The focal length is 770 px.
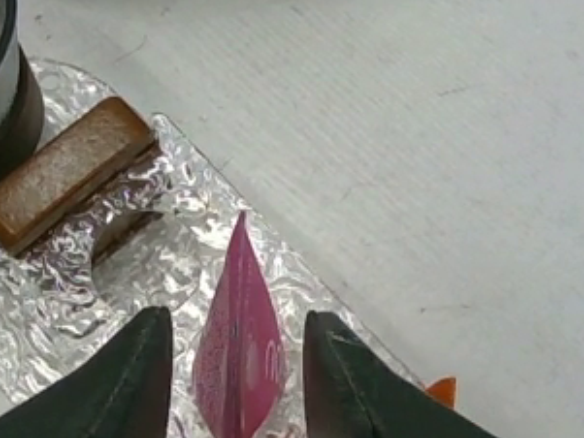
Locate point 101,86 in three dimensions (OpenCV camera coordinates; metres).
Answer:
(-0.083, -0.058, 0.330)

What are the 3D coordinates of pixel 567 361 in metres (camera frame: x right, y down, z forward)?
(0.111, 0.058, 0.314)

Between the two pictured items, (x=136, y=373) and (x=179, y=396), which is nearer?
(x=136, y=373)

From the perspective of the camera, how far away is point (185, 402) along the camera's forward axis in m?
0.292

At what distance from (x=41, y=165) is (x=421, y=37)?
19.5 centimetres

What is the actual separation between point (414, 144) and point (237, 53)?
0.088 m

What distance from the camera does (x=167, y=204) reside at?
31.4 centimetres

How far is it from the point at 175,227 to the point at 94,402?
0.719ft

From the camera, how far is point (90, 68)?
13.15 inches

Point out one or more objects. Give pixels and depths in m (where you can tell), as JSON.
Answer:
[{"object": "clear bumpy tray", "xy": [24, 336]}, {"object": "magenta toothpaste tube", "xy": [237, 344], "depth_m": 0.175}]

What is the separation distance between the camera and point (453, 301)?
0.317 metres

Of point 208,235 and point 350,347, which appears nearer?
point 350,347

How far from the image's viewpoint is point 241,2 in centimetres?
35.1

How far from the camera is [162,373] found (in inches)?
5.57

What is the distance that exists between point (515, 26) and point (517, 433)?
183mm

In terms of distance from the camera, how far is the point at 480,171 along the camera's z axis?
33.6 centimetres

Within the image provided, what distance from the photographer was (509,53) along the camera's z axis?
1.166ft

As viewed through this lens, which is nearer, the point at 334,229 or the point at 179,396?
the point at 179,396
